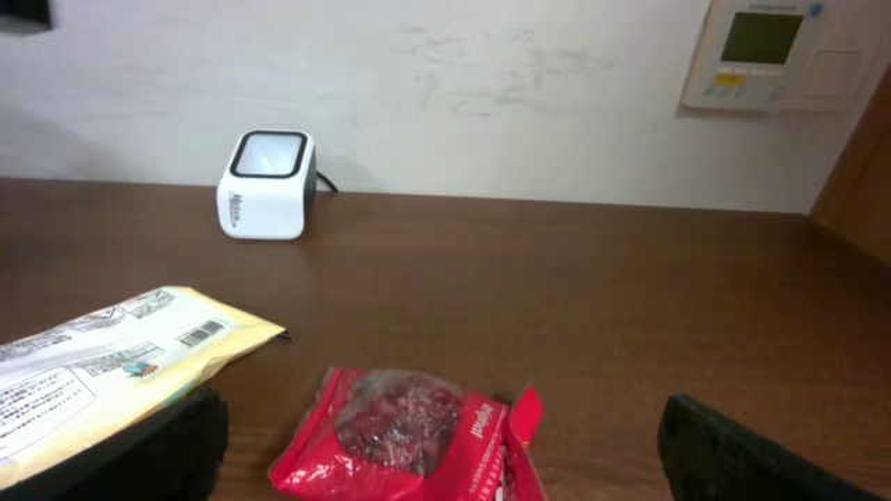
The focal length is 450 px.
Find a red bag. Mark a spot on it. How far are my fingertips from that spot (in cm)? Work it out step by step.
Where the fingertips would meet: at (440, 414), depth ≈ 9.5 cm
Red bag: at (400, 437), depth ≈ 24.7 cm
Ahead = object depth - fingertip depth = 24.7 - 9.5 = 15.2 cm
Right of the fingertips ≈ -2.2 cm
Down from the fingertips ≈ 6.9 cm
Distance = √(ahead² + right² + down²) = √(15.2² + (-2.2)² + 6.9²) = 16.8 cm
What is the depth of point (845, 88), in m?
0.546
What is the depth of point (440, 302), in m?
0.414
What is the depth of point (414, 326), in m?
0.384
